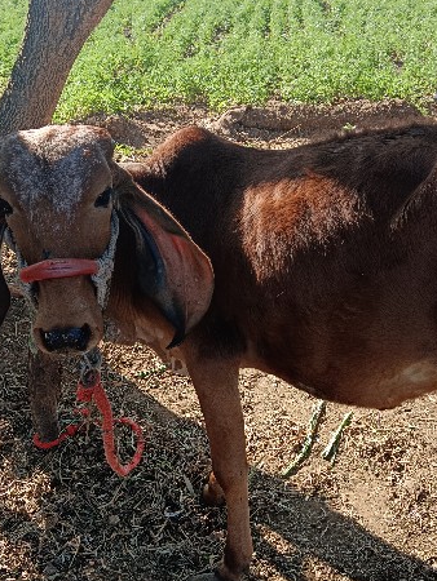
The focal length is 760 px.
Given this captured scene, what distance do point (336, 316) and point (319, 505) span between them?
5.79 feet

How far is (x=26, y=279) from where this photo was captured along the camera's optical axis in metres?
3.32

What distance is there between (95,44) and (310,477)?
1691cm

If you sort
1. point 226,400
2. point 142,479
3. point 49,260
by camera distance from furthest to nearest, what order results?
point 142,479 > point 226,400 > point 49,260

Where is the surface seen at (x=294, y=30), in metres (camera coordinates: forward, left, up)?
(22.41, -2.14, 7.30)

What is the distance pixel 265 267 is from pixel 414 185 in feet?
2.65

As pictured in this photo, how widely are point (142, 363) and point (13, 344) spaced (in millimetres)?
1045

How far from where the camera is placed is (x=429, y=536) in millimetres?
4573

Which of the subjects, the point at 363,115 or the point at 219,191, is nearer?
the point at 219,191

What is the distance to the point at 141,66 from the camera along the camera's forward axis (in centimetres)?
1717

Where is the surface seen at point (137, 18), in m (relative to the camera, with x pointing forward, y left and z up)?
(25.56, 2.58, 8.66)

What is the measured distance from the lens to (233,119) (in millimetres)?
11972

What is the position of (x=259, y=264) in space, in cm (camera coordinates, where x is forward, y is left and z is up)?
(381, -20, 13)

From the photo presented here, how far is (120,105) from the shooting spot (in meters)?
13.4

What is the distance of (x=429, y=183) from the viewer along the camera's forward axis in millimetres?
3341

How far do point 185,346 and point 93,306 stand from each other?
0.76 m

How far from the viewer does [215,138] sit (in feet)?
15.0

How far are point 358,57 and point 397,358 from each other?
14197 mm

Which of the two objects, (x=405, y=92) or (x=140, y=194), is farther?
(x=405, y=92)

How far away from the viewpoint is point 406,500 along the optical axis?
4.85 m

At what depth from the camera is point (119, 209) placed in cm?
364

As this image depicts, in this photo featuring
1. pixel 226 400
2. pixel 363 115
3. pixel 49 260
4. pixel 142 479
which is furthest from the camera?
pixel 363 115

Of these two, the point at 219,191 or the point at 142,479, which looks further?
the point at 142,479
